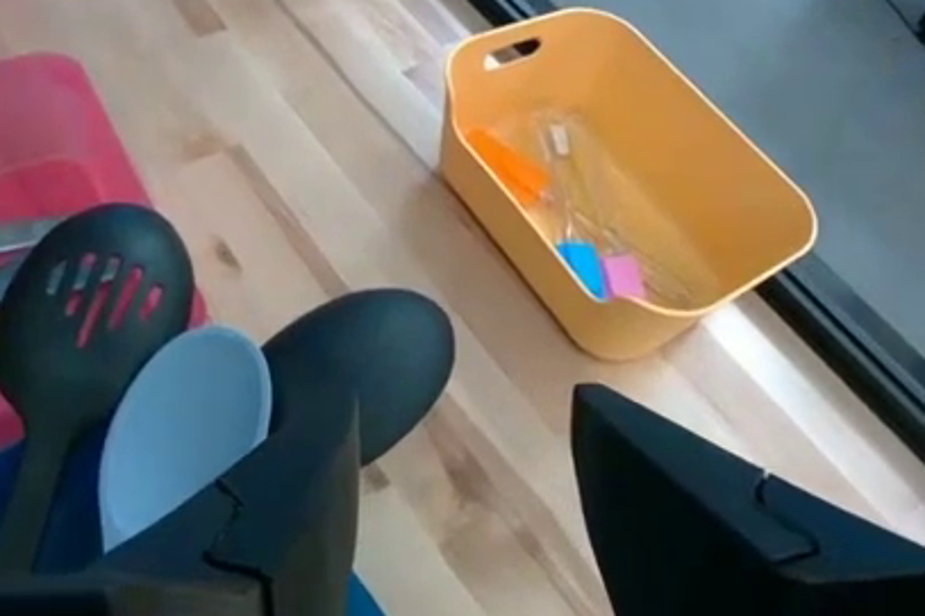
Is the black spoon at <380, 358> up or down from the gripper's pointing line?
down
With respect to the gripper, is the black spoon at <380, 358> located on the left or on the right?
left
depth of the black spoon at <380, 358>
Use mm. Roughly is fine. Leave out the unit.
303
